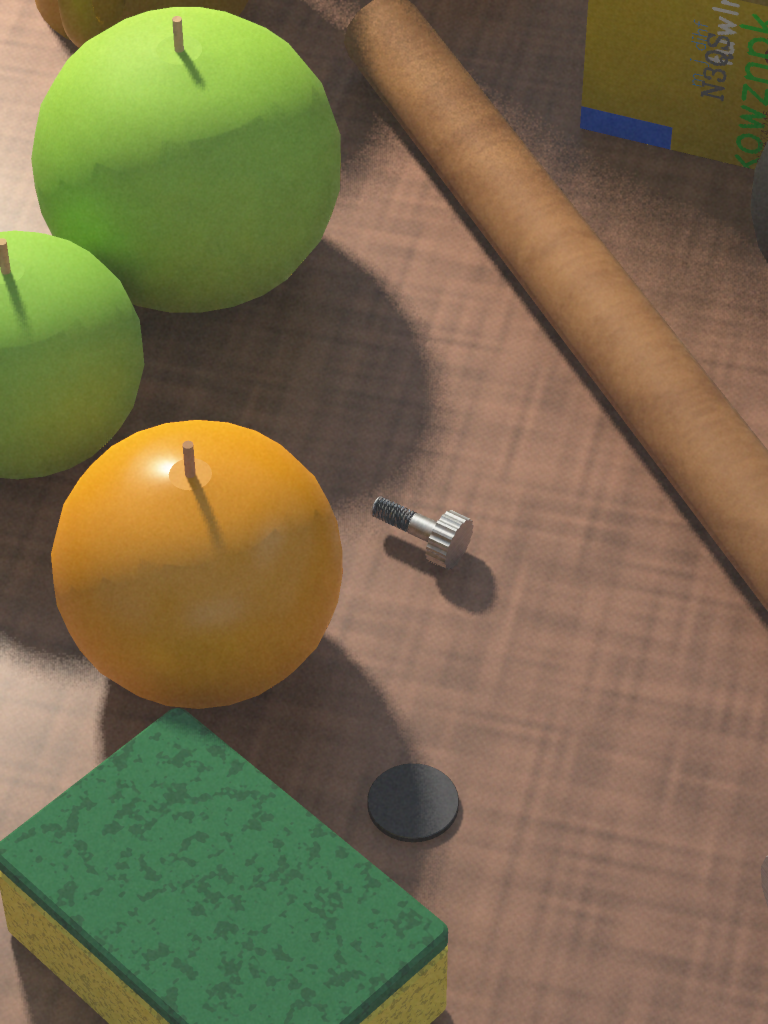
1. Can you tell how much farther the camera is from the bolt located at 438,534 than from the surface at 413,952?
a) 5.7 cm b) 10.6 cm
b
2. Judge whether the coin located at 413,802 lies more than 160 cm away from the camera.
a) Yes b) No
b
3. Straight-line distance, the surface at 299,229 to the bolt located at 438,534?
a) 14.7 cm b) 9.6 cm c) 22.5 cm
b
